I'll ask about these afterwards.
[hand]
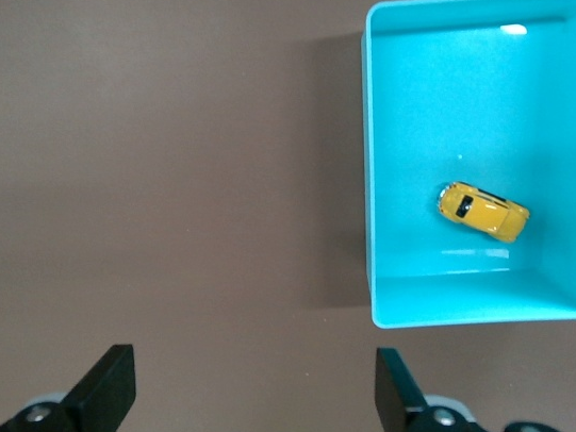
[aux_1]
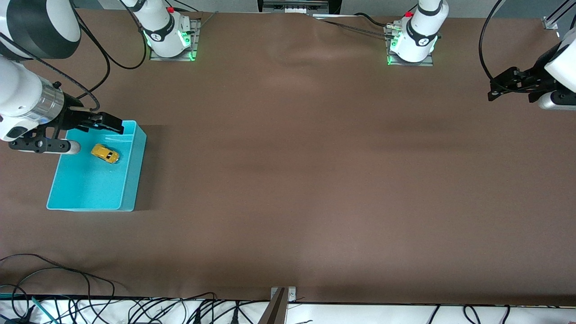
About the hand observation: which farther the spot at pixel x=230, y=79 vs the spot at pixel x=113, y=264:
the spot at pixel x=113, y=264
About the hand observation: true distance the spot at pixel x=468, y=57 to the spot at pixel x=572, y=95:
0.12 m
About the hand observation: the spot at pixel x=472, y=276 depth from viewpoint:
0.52 m
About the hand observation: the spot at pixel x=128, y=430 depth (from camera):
0.62 m
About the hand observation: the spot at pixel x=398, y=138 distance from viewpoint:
0.49 m
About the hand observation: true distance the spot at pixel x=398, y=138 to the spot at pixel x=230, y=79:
0.21 m
